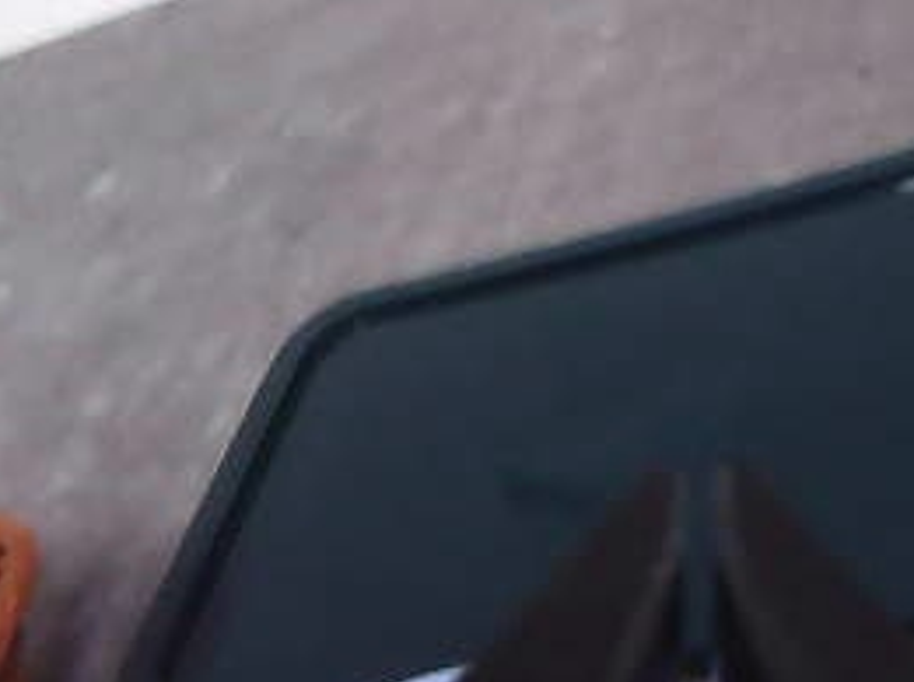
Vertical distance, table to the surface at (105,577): 0 millimetres
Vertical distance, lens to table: 264 millimetres
